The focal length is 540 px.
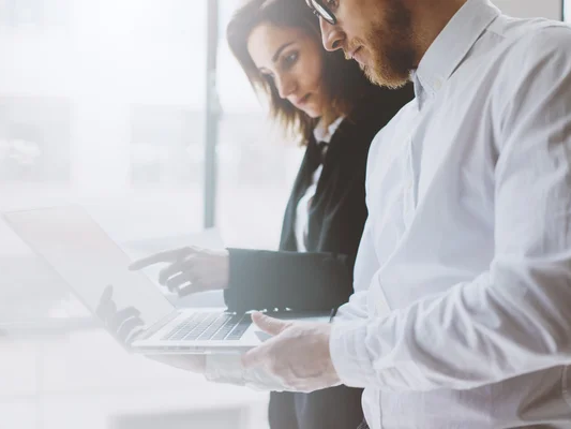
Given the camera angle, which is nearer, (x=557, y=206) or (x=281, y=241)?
(x=557, y=206)

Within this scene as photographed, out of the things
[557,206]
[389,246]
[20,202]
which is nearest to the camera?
[557,206]

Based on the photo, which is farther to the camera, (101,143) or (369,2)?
(101,143)

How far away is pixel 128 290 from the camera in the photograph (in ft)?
3.61

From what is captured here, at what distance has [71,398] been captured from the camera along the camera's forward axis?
6.41 ft

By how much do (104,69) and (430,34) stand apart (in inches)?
59.6

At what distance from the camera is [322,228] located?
1.27 m

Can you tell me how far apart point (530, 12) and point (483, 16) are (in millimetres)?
1384

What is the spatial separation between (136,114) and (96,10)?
1.25 ft

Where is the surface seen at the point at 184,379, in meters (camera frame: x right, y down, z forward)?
(-0.39, 0.64, 2.09)

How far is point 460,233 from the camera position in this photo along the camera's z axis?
0.64 meters

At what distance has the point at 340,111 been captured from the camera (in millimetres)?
1393

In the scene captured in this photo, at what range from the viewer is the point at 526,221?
1.72 ft

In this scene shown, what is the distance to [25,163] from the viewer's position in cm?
187

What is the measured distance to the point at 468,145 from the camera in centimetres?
63

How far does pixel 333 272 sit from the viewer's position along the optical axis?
4.13ft

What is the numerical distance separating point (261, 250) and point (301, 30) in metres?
0.56

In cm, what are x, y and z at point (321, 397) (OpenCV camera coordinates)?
(8, 41, 122)

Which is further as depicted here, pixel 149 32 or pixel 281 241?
pixel 149 32

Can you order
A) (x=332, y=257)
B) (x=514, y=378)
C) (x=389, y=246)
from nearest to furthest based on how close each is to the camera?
(x=514, y=378) → (x=389, y=246) → (x=332, y=257)

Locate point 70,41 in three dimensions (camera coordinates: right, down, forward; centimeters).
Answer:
(-77, -62, 193)

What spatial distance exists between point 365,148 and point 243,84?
764 mm

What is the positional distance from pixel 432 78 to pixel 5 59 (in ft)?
5.43
